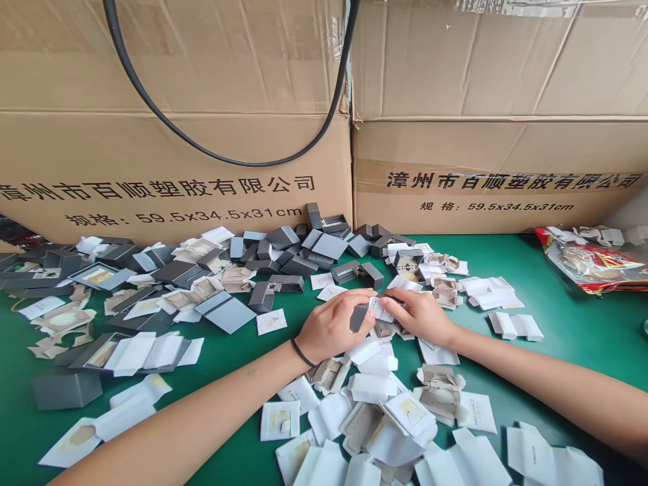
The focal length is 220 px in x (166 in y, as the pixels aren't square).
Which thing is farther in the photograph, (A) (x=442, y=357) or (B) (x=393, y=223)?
(B) (x=393, y=223)

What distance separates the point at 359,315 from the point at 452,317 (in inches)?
7.10

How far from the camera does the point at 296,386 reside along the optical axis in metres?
0.254

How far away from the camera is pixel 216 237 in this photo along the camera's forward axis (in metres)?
0.449

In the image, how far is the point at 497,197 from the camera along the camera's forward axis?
37.3cm

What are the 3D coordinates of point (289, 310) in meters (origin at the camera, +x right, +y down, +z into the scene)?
(-0.053, 0.148, 0.373)

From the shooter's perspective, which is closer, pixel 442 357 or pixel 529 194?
pixel 442 357

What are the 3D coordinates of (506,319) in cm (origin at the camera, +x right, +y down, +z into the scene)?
(27.8, 15.7, 28.3)

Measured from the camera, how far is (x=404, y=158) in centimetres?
33.6

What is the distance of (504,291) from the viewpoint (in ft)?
1.083

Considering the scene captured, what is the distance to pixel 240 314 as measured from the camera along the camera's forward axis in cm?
34.7

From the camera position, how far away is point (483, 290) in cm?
33.7

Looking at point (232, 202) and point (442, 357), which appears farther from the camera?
point (232, 202)

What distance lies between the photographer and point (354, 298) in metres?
0.251

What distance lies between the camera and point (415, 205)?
16.34 inches

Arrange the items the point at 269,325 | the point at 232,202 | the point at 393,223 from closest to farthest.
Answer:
1. the point at 269,325
2. the point at 232,202
3. the point at 393,223

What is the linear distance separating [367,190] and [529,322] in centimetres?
39.3

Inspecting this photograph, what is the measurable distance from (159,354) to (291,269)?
20.9cm

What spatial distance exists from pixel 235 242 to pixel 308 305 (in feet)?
0.681

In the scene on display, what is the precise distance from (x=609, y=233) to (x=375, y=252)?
0.538 meters

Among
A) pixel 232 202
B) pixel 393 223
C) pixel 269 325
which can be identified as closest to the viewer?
pixel 269 325

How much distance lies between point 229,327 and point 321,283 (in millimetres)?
156

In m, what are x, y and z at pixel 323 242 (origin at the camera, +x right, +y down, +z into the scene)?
(0.002, -0.001, 0.375)
